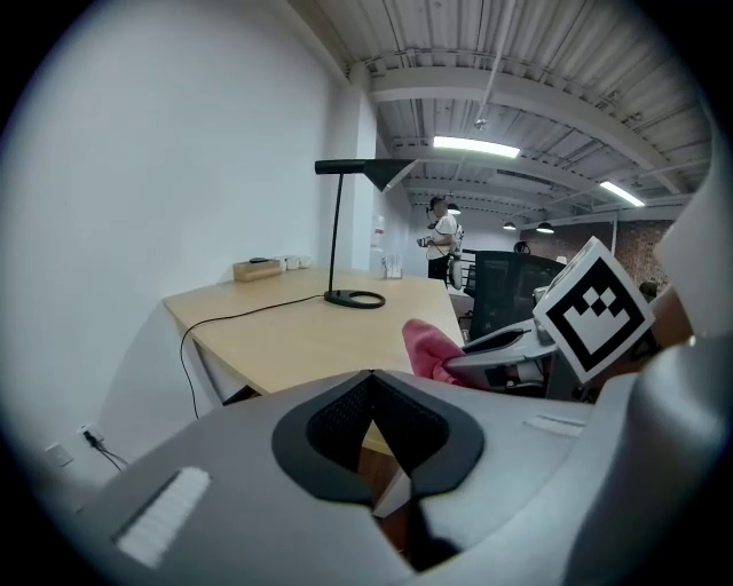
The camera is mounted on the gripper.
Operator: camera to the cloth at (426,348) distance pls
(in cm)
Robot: ~19.7 cm
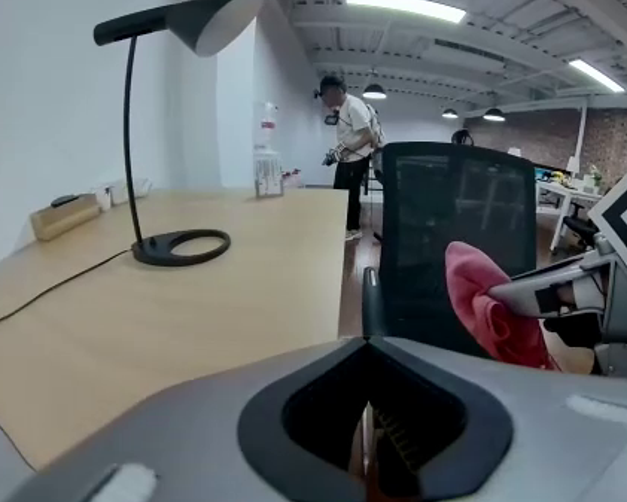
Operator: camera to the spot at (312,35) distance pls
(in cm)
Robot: ~297.6 cm
